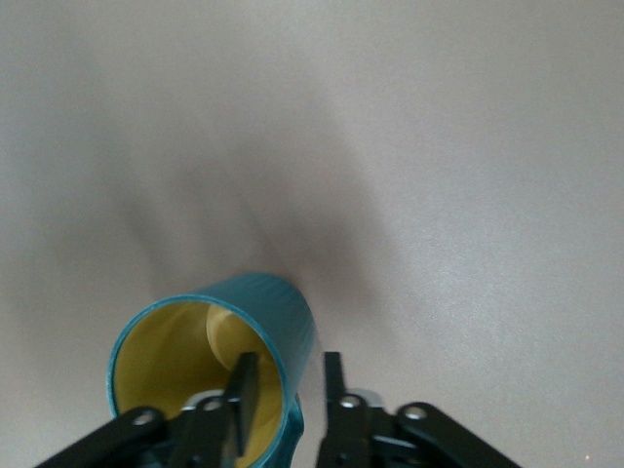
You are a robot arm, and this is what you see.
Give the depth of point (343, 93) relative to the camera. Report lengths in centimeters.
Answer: 23.8 cm
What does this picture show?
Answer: A robot gripper's two black fingers are around the rim of a blue mug with a yellow inside, against a plain pale surface.
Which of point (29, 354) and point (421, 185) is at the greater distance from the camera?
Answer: Point (29, 354)
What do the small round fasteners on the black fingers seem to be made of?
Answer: They look like they are made of shiny metal.
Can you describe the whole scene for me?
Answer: A plain, pale grey surface fills most of the view, with soft shadows falling across it. Near the bottom, a mug lies tipped with its open end towards the camera, blue outside and yellow inside. Two black gripper fingers with metal screws reach in from the bottom edge, one of them in front of the mug's opening.
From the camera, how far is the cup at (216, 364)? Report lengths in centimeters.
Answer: 22.9 cm
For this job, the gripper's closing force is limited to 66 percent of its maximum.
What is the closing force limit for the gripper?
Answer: 66 percent of its maximum
